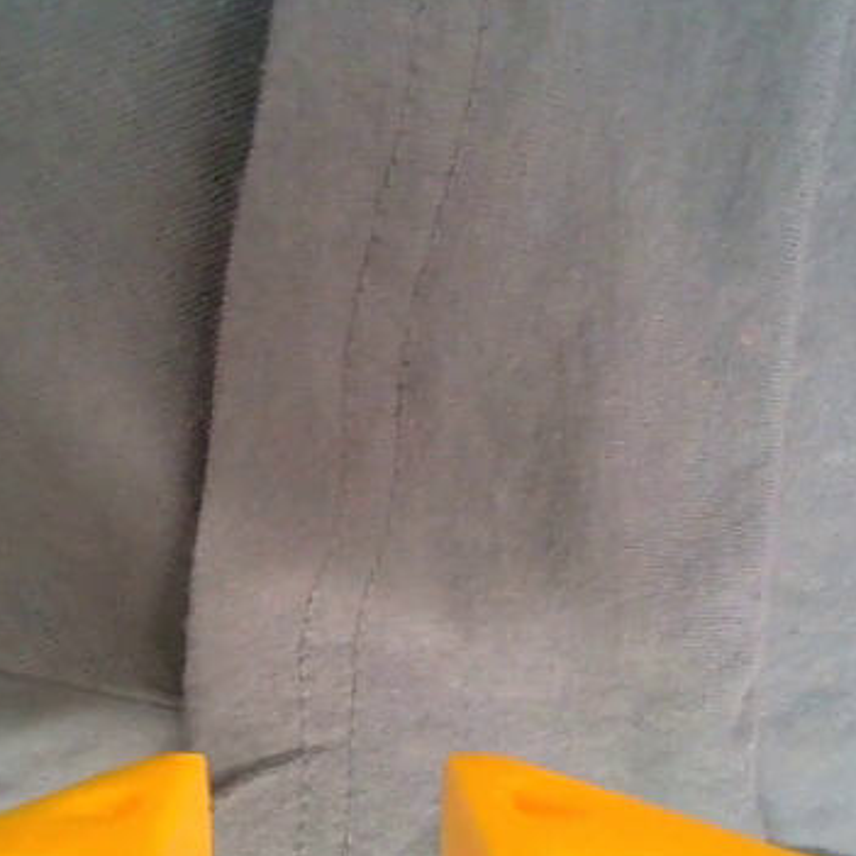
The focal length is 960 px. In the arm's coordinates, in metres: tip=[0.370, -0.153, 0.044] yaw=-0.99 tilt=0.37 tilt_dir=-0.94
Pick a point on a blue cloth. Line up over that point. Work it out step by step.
Blue cloth: at (527, 342)
Going straight down, the gripper lands at: (252, 664)
Error right in the image: about 0.032 m
Error up in the image: about 0.036 m
Image right, in the arm's axes = (cos(yaw), sin(yaw)) = (cos(-0.99), sin(-0.99)) = (0.549, -0.836)
Image up, in the arm's axes = (-sin(yaw), cos(yaw)) = (0.836, 0.549)
Move = error right * image right + error up * image up = 0.032 * (0.549, -0.836) + 0.036 * (0.836, 0.549) = (0.048, -0.007) m
Goal = tip + move = (0.370, -0.153) + (0.048, -0.007) = (0.418, -0.160) m
Length of the move = sqrt(0.048^2 + (-0.007)^2) = 0.049 m
Lined up before the move (within 0.02 m)? 0.049 >= 0.02, so no
